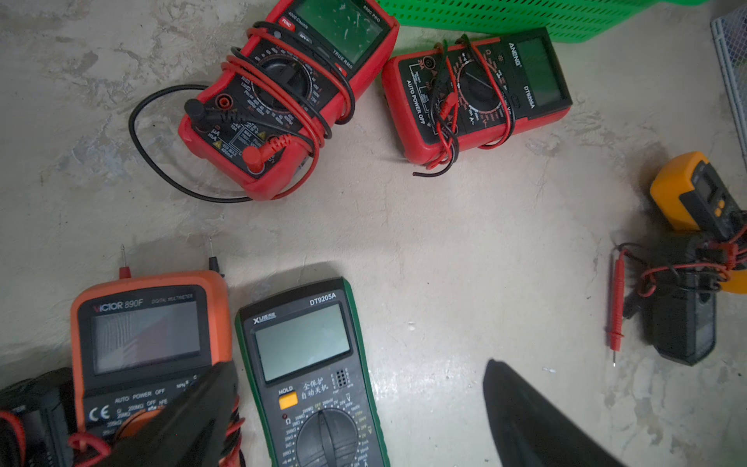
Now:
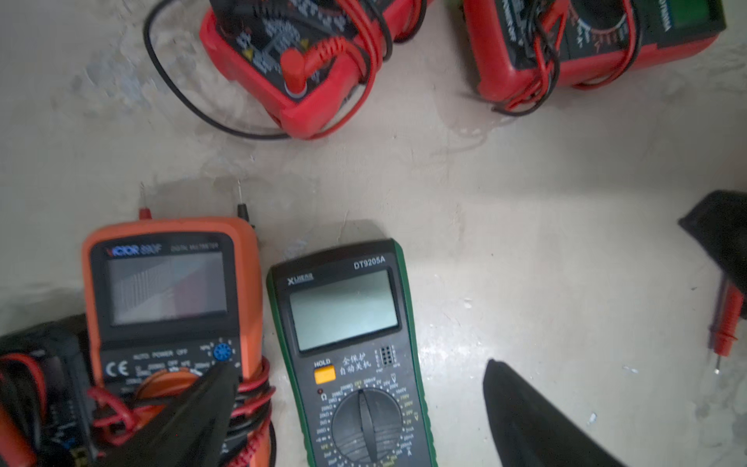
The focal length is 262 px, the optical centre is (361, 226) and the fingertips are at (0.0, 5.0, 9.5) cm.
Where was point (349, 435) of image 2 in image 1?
[312, 454]
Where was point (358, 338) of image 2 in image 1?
[316, 365]
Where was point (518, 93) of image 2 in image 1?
[432, 160]
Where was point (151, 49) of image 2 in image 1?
[134, 136]
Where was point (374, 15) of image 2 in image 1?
[314, 114]
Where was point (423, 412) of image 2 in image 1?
[375, 425]
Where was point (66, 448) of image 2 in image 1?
out of view
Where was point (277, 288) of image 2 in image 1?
[244, 327]
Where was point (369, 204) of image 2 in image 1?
[323, 249]
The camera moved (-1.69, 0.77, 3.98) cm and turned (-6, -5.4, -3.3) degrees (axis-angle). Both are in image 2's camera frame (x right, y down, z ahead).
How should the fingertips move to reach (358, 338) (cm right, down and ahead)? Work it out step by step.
In image 1: (316, 365)
Lens distortion: small
With the camera's turn undone = (316, 365) rotated by (6, 5.4, 3.3) degrees = (336, 328)
Disparity in x = 336 − 358 = -22 px
Pixels from centre = 336 − 361 = -25 px
Depth = (focal length × move right − pixels from centre × move ahead) ÷ disparity = (262 × (-1.69) − (-25) × 3.98) ÷ (-22) = (-442.78 − (-99.5)) ÷ (-22) = -343.28 ÷ (-22) = 15.6 cm
Right of the camera ≈ -0.2 cm
Down from the camera ≈ 6.3 cm
From the fingertips = (right, down, depth) − fingertips = (-0.2, 6.3, 15.6) − (0.0, 5.0, 9.5) = (-0.2, 1.3, 6.1) cm
Would closing now pinch that exact spot? no
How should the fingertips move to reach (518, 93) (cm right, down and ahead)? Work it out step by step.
In image 1: (432, 160)
Lens distortion: small
With the camera's turn undone = (432, 160) rotated by (6, 5.4, 3.3) degrees = (467, 133)
Disparity in x = 467 − 518 = -51 px
Pixels from centre = 467 − 361 = 106 px
Depth = (focal length × move right − pixels from centre × move ahead) ÷ disparity = (262 × (-1.69) − 106 × 3.98) ÷ (-51) = (-442.78 − 421.88) ÷ (-51) = -864.66 ÷ (-51) = 17.0 cm
Right of the camera ≈ 10.3 cm
Down from the camera ≈ -8.1 cm
From the fingertips = (right, down, depth) − fingertips = (10.3, -8.1, 17.0) − (0.0, 5.0, 9.5) = (10.3, -13.1, 7.5) cm
Would closing now pinch that exact spot? no
